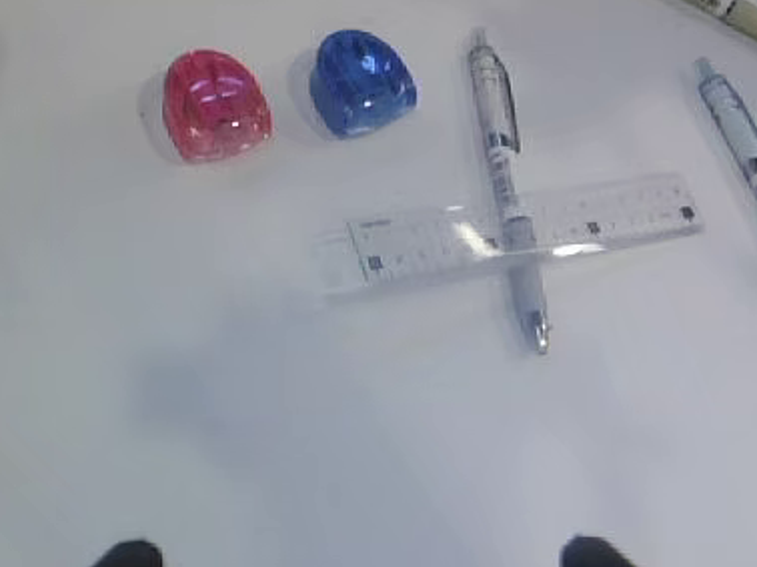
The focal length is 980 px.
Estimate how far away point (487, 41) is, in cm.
43.1
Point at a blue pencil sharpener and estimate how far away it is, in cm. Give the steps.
Location: (363, 83)
Edge pixels: (334, 33), (381, 126)
Apparent size = √((381 - 334)² + (126 - 33)²) = 104 px
True size ≈ 4.1 cm
Distance from the camera = focal length · true size / apparent size = 980 · 4.1 / 104 = 38.6 cm
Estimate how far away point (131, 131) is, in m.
0.378
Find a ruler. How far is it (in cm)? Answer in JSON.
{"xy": [451, 241], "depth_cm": 37.3}
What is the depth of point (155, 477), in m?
0.330
